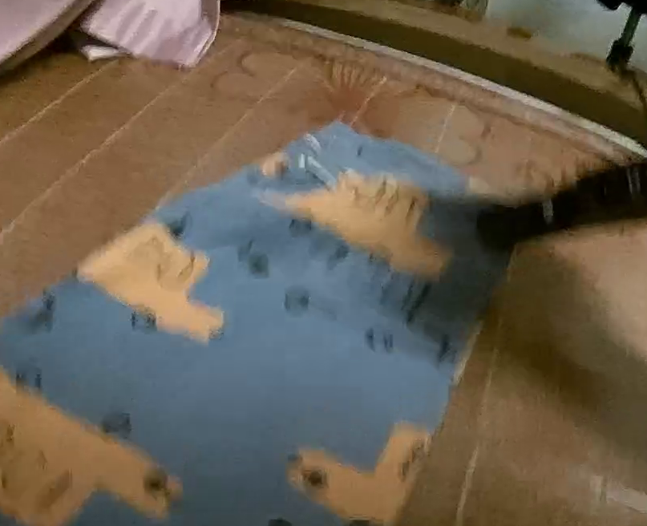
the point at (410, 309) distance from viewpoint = 0.259 metres.
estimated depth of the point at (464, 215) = 0.319 metres.
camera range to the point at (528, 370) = 0.244 metres.
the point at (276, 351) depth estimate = 0.227 metres.
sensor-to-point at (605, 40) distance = 1.323 metres.
